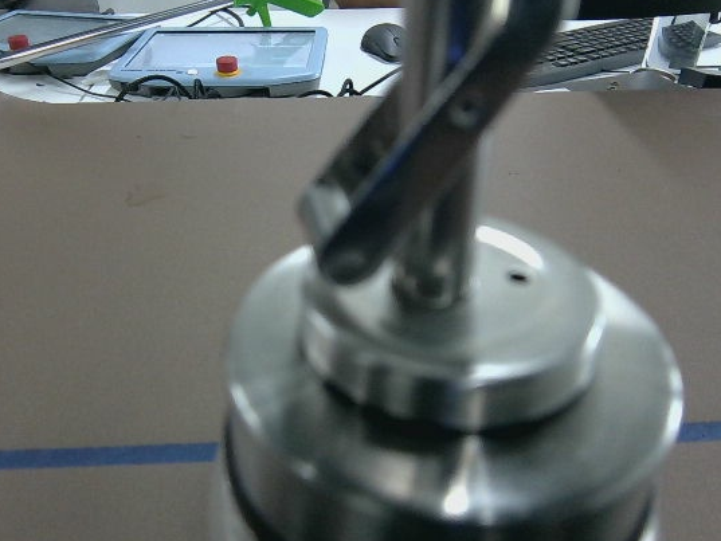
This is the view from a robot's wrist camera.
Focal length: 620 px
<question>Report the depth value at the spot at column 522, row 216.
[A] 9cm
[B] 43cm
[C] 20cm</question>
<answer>B</answer>
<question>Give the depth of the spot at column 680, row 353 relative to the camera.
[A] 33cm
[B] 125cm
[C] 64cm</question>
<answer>A</answer>
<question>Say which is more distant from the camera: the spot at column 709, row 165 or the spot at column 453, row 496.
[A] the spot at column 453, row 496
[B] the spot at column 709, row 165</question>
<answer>B</answer>
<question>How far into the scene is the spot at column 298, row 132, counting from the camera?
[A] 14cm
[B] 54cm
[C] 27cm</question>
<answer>B</answer>
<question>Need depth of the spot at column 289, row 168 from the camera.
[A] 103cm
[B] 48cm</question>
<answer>B</answer>
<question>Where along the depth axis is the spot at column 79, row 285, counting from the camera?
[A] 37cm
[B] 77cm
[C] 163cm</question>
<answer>A</answer>
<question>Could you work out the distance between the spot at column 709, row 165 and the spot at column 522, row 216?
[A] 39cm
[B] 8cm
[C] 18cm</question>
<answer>C</answer>
